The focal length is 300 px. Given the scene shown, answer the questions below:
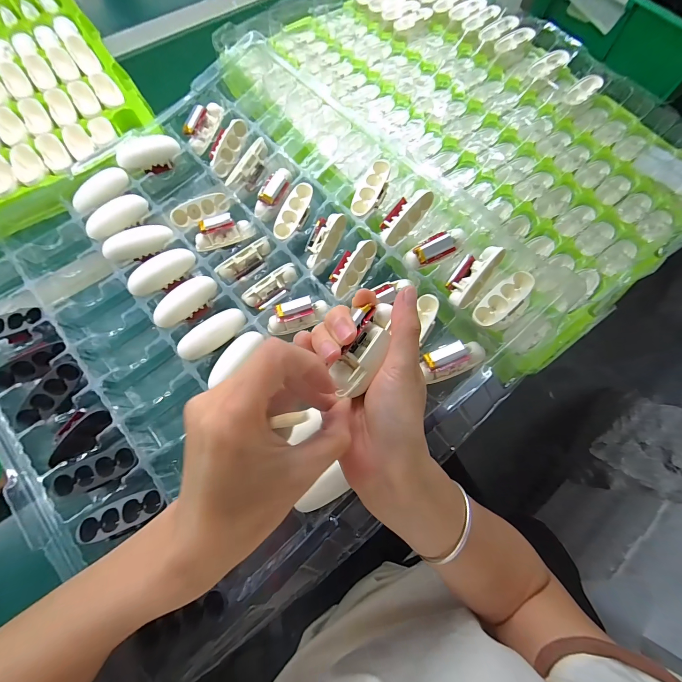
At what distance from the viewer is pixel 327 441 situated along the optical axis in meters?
0.152

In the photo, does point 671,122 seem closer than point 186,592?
No

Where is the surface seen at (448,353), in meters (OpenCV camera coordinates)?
(0.093, 0.011, 0.260)

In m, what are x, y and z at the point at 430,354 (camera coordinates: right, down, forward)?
(0.078, 0.012, 0.264)

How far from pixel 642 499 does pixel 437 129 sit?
2.814ft

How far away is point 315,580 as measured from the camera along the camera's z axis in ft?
0.773

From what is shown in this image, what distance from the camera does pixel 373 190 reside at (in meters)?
0.304

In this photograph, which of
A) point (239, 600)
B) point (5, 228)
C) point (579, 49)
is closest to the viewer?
point (239, 600)

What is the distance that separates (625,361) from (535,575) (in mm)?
1260

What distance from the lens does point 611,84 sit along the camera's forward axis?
40.1cm

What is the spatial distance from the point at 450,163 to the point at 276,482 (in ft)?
1.345

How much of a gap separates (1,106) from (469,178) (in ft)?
1.954

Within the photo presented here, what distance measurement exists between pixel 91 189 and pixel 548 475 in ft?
3.756

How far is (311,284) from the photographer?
0.990ft

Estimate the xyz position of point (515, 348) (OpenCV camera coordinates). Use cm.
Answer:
(17.0, 0.7, 29.5)

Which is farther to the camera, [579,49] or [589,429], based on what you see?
[589,429]

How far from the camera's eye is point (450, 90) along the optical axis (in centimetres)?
40.9

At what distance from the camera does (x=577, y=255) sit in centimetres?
33.1

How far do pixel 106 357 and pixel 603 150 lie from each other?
638mm

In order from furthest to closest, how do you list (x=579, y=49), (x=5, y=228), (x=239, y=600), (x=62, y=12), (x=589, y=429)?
(x=589, y=429) > (x=62, y=12) > (x=579, y=49) > (x=5, y=228) > (x=239, y=600)

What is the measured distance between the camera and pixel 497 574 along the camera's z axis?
22.2 cm

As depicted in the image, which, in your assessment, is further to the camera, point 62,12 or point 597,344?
point 597,344

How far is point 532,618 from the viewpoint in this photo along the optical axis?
22.1 cm
